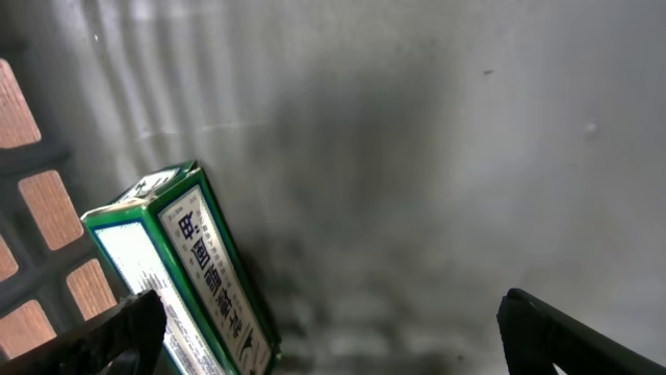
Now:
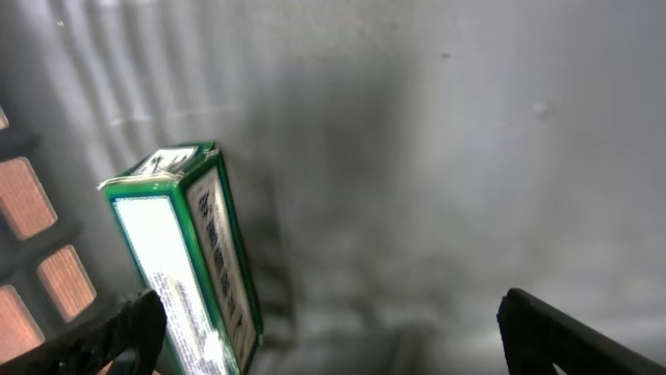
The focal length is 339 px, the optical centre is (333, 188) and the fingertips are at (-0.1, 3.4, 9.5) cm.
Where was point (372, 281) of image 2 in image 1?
[397, 304]
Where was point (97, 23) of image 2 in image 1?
[130, 37]
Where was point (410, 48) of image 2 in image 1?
[449, 64]
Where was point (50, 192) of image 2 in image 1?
[80, 203]
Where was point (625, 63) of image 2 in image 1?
out of view
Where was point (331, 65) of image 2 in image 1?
[363, 80]
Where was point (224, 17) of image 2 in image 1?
[259, 32]
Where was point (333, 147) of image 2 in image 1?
[359, 163]
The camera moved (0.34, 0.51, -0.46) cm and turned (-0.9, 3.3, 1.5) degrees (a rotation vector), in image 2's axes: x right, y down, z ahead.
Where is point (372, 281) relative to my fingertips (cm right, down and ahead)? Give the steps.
In image 1: (397, 304)
Lens distortion: small
Without the rotation = (397, 304) rotated by (0.9, -3.3, -1.5) degrees = (380, 296)
Disparity in y = 296 - 281 = 15 px
Pixels from centre = 296 - 188 = 108 px
Depth = (focal length * move down - pixels from centre * move ahead) / disparity = (339 * 0.51 - 108 * (-0.46)) / 15 = (172.89 - (-49.68)) / 15 = 222.57 / 15 = 14.8 cm
Right of the camera = (x - centre x) * depth / focal length = (372 - 333) * 14.8 / 339 = 1.7 cm
Down from the camera = (y - centre y) * depth / focal length = (281 - 188) * 14.8 / 339 = 4.1 cm
Offset = (right, down, depth) - fingertips = (1.7, 4.1, 14.8) - (-0.1, 3.4, 9.5) = (1.8, 0.7, 5.3) cm
Is that point where the fingertips would close? no
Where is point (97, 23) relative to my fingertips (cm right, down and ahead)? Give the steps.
In image 1: (130, 37)
Lens distortion: small
Without the rotation = (130, 37) rotated by (0.9, -3.3, -1.5) degrees = (97, 31)
Disparity in y = 31 - 23 = 8 px, too small to triangulate
Depth by eye: about 11.5 cm
Right of the camera = (x - centre x) * depth / focal length = (97 - 333) * 11.5 / 339 = -8.0 cm
Down from the camera = (y - centre y) * depth / focal length = (23 - 188) * 11.5 / 339 = -5.6 cm
Offset = (right, down, depth) - fingertips = (-8.0, -5.6, 11.5) - (-0.1, 3.4, 9.5) = (-7.9, -9.0, 2.0) cm
Is that point where the fingertips would close? no
